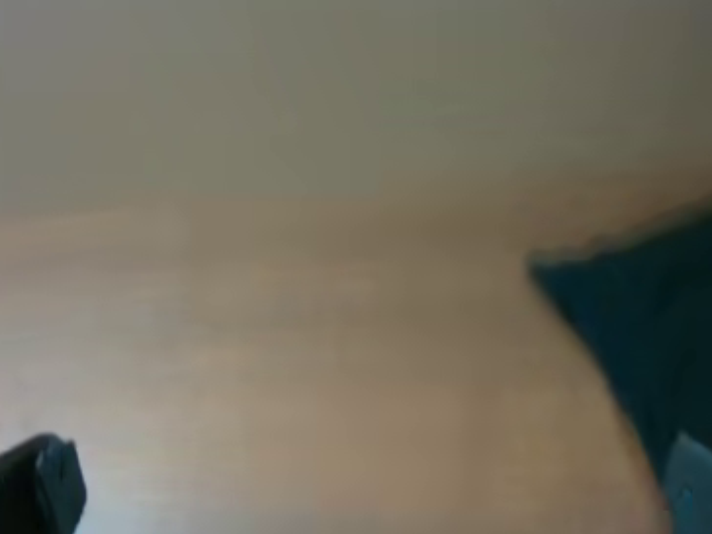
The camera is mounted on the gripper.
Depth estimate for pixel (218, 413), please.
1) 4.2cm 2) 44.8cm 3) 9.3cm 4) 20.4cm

2

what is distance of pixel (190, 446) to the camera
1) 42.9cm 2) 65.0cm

1

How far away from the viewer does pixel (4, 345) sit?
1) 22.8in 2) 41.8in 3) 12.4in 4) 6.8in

1

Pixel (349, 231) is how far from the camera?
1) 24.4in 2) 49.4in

1

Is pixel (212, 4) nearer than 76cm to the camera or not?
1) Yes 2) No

1

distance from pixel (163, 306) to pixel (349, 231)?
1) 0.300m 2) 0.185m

2

